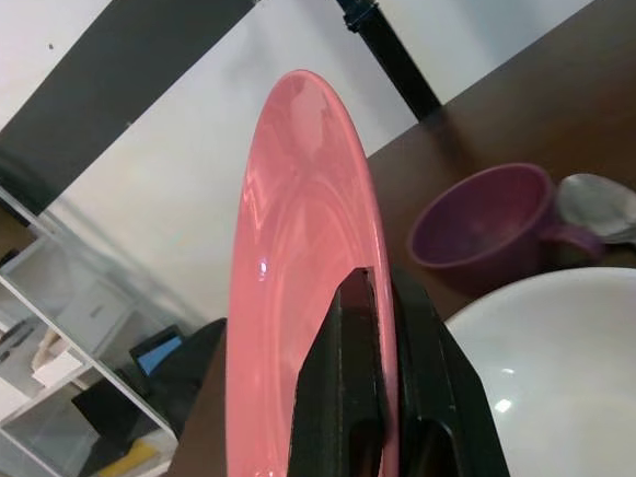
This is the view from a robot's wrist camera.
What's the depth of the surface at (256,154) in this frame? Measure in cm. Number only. 20.4
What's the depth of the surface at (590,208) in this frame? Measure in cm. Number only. 26.1
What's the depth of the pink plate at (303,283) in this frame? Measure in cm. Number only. 18.5
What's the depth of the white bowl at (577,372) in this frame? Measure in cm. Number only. 18.9
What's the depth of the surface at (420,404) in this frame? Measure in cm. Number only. 6.6
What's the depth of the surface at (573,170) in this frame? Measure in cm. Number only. 33.7
